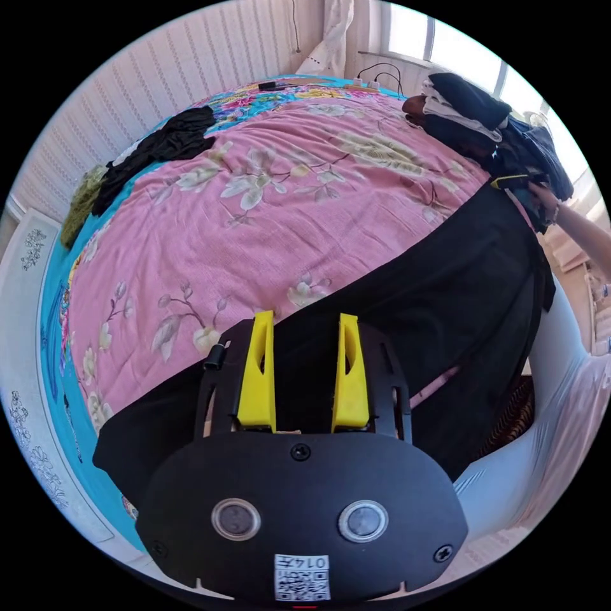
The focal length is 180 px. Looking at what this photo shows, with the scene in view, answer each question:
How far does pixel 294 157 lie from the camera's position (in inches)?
9.49

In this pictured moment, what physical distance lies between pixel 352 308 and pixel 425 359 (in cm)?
9.2

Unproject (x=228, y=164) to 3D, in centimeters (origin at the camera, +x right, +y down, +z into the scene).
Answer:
(-14.5, -27.1, 24.5)

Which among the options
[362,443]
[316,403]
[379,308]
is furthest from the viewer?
[379,308]

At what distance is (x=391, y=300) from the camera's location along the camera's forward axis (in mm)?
164

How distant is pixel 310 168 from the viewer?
234 millimetres

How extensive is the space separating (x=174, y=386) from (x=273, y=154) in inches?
14.94

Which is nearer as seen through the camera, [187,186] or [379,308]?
[379,308]

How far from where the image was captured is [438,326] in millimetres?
162

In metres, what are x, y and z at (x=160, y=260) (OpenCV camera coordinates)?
(-0.196, -0.068, 0.186)

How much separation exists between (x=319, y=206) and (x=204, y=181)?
21.9 centimetres

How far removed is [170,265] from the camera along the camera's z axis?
183 mm

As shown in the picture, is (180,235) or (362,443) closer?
(362,443)

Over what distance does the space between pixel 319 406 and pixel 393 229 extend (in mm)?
221

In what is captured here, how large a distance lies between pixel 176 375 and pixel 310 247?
19.8 centimetres

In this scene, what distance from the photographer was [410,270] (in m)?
0.175

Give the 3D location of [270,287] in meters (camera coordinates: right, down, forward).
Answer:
(-0.036, -0.024, 0.178)

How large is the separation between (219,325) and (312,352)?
0.094 meters

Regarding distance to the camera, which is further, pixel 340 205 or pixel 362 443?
pixel 340 205

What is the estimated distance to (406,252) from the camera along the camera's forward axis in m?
0.185

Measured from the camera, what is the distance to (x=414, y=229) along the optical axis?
0.202 metres

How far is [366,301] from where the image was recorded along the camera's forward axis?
16.4 centimetres

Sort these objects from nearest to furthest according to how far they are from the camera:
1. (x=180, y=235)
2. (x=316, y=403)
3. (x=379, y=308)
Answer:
1. (x=316, y=403)
2. (x=379, y=308)
3. (x=180, y=235)
